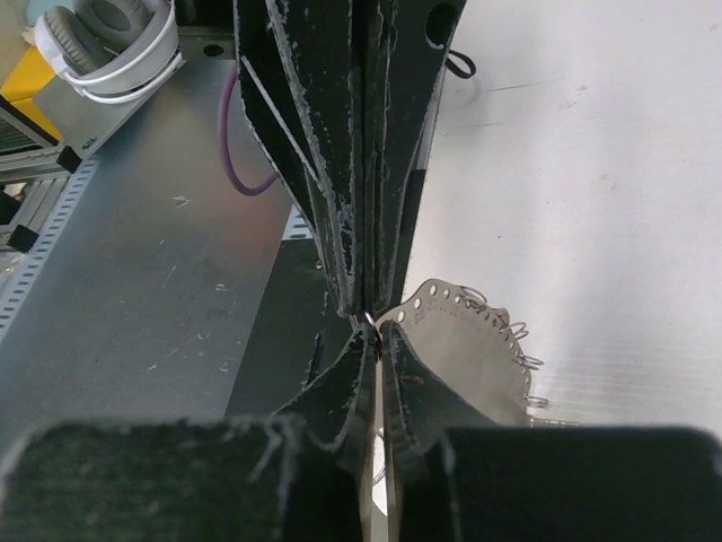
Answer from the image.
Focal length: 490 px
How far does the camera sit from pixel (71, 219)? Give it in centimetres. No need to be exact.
Its depth is about 61 centimetres.

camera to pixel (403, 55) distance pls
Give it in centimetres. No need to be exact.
Its depth is about 11 centimetres.

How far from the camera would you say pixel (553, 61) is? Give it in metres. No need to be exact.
About 0.41 metres.

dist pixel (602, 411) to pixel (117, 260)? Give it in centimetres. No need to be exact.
48 centimetres

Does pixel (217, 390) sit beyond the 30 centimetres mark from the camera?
Yes.

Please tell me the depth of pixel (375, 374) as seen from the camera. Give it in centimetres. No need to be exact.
I'd estimate 10 centimetres.

